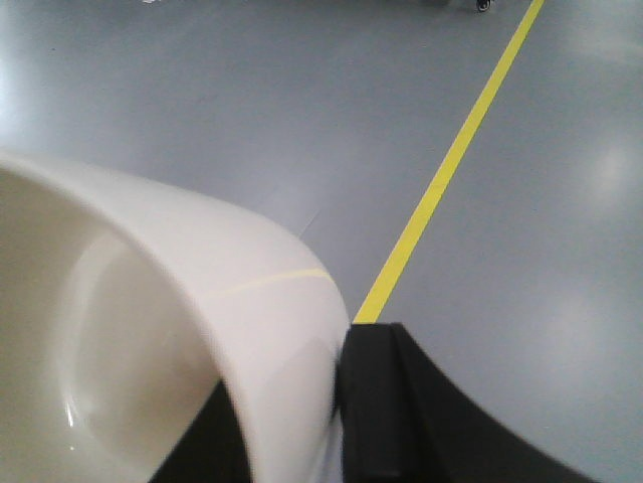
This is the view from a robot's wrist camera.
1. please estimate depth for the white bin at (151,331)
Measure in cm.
15.9 cm from the camera.
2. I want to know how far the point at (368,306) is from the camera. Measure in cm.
Its depth is about 132.5 cm.
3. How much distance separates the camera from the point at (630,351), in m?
1.180 m or so.
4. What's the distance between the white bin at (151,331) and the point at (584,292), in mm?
Roughly 1368 mm in a straight line.
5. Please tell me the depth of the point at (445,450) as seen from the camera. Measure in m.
Estimated at 0.071 m.
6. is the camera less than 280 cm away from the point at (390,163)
yes
